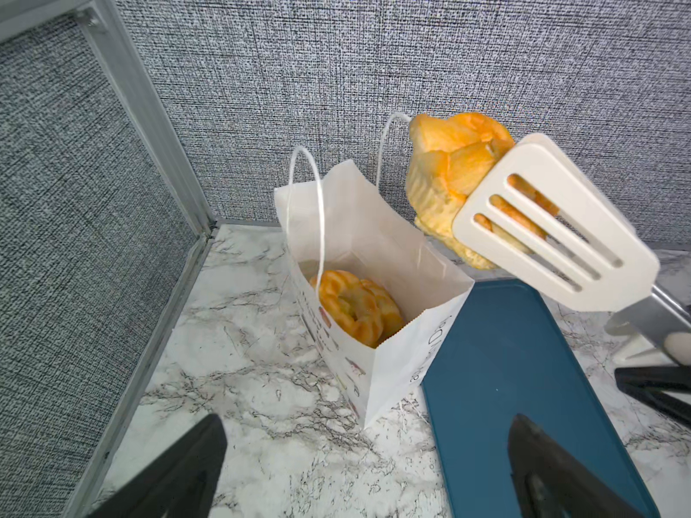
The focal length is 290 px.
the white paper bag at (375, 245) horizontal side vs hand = right
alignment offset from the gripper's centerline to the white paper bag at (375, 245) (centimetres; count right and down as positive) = [2.2, 7.4]
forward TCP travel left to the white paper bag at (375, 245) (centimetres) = 32.0
